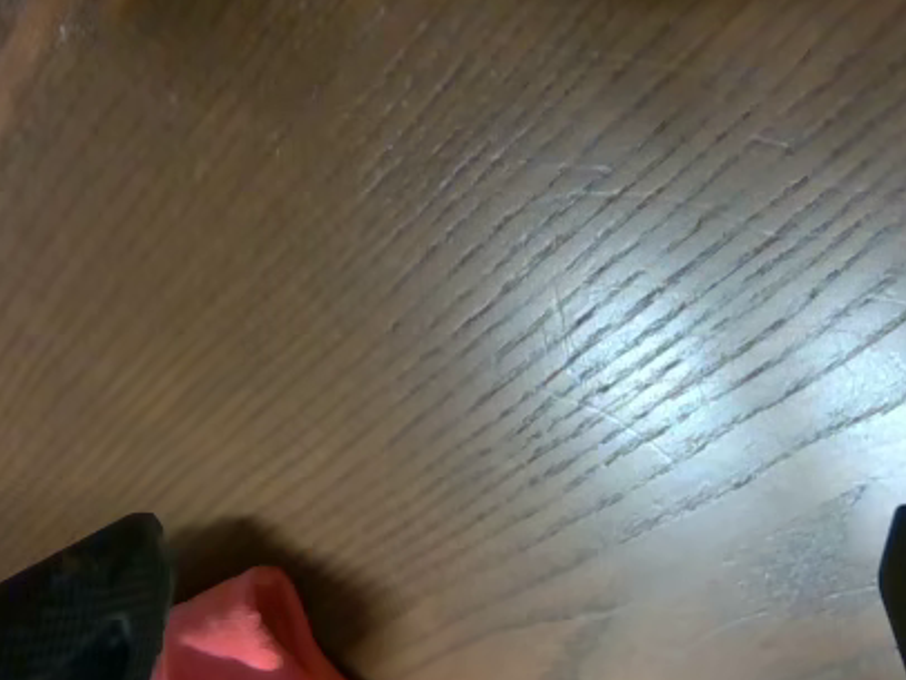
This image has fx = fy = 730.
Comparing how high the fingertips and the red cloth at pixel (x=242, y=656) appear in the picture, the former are higher.
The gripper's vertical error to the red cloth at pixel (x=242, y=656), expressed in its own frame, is 104 millimetres down.
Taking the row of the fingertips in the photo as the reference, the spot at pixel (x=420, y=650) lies below it.
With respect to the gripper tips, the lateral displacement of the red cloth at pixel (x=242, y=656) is 79 millimetres left.
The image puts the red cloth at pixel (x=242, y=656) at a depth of 203 millimetres.
